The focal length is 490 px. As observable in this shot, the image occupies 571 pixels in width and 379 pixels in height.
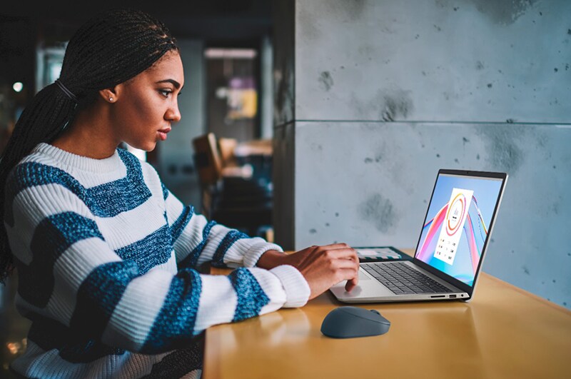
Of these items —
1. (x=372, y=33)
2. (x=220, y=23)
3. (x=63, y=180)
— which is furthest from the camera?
(x=220, y=23)

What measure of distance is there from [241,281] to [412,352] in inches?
13.0

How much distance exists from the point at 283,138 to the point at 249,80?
900 centimetres

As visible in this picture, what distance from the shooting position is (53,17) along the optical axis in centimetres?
573

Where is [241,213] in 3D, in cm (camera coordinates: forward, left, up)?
(368, 33, -18)

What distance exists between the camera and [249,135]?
10477 millimetres

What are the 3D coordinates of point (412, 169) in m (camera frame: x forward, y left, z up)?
(1.86, -0.48, 0.08)

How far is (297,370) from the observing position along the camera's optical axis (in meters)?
0.72

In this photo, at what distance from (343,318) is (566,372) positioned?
341 millimetres

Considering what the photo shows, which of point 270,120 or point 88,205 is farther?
point 270,120

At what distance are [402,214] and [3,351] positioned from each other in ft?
6.97

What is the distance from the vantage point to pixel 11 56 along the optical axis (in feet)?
12.1

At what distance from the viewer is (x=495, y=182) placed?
106 centimetres

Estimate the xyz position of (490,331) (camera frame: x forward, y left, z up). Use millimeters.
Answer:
(891, -375, -259)

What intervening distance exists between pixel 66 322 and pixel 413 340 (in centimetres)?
62

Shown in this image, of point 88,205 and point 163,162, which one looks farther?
point 163,162

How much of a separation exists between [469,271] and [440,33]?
1084 mm

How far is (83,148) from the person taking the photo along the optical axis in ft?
3.72

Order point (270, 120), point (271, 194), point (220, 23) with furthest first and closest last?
point (270, 120) → point (220, 23) → point (271, 194)

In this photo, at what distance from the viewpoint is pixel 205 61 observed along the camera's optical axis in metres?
9.79

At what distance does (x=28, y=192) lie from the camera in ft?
2.94

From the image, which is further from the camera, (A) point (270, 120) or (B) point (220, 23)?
(A) point (270, 120)

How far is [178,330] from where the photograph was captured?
0.83 meters
